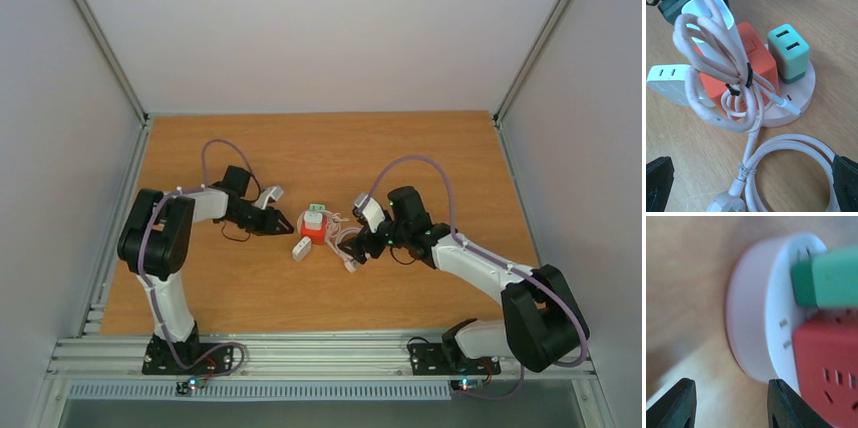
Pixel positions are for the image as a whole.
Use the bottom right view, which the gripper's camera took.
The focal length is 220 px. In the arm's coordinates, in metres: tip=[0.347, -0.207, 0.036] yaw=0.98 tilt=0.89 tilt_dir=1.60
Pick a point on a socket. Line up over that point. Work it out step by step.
Socket: at (755, 320)
Where the gripper would land: (695, 377)
Offset right in the image ≈ 0.020 m
Offset up in the image ≈ 0.031 m
Image right, in the arm's axes = (cos(yaw), sin(yaw)) = (cos(0.98), sin(0.98)) = (0.557, 0.830)
Image up, in the arm's axes = (-sin(yaw), cos(yaw)) = (-0.830, 0.557)
Move = offset right · image right + offset up · image up = 0.020 · (0.557, 0.830) + 0.031 · (-0.830, 0.557) = (-0.015, 0.034) m
Target = tip + move = (0.347, -0.207) + (-0.015, 0.034) = (0.332, -0.173) m
Distance to move = √((-0.015)² + 0.034²) = 0.037 m
Lined up already (within 0.02 m)? 0.037 ≥ 0.02, so no
